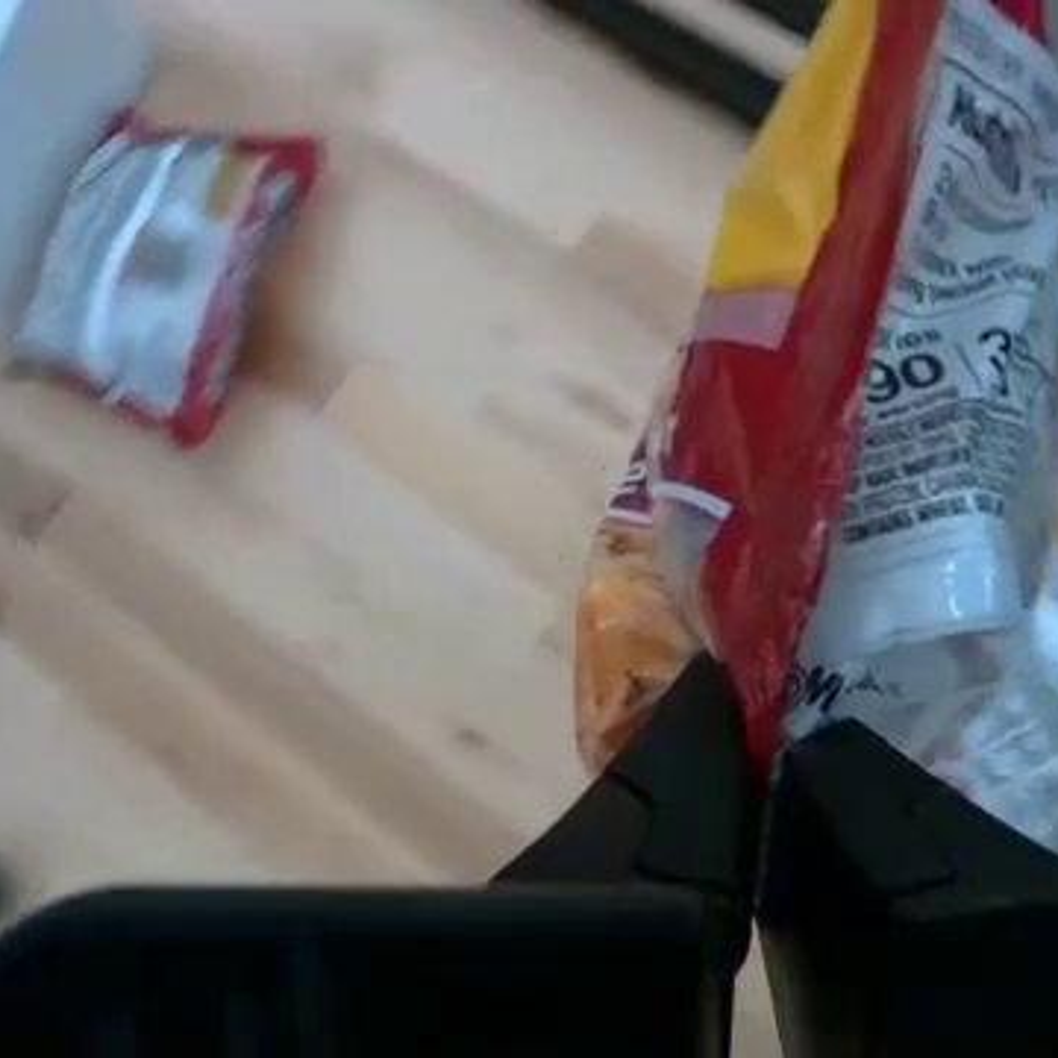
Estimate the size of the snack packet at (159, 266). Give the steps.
Real size ~ 13.1 cm
Endpoints: (105, 401), (211, 137)
Size in the image = sqrt((211 - 105)**2 + (401 - 137)**2) = 284 px
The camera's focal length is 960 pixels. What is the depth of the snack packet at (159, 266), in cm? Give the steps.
Depth = focal length * real size / size in the image = 960 * 13.1 / 284 = 44.3 cm
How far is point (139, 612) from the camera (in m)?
0.45
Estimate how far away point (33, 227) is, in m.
0.45
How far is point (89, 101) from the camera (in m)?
0.45
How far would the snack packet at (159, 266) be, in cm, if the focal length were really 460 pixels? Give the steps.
Depth = focal length * real size / size in the image = 460 * 13.1 / 284 = 21.2 cm
